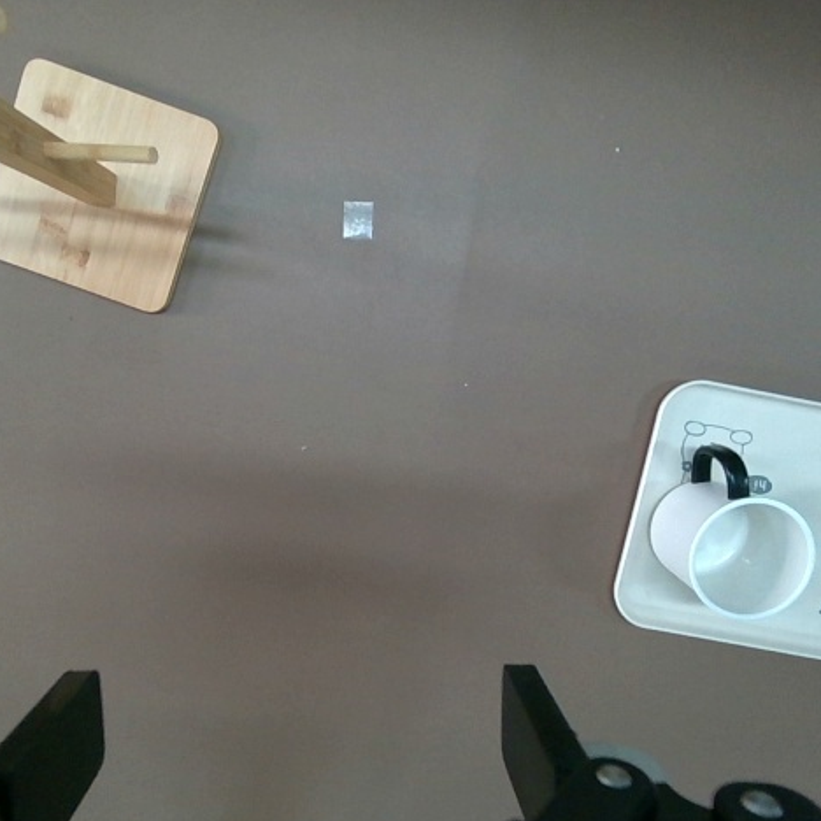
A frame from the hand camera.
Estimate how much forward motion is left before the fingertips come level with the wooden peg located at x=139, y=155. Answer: 0.247 meters.
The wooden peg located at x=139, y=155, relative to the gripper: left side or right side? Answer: Left.
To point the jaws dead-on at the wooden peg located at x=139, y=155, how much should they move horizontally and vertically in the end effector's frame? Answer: 0.112 meters left and 0.199 meters up.
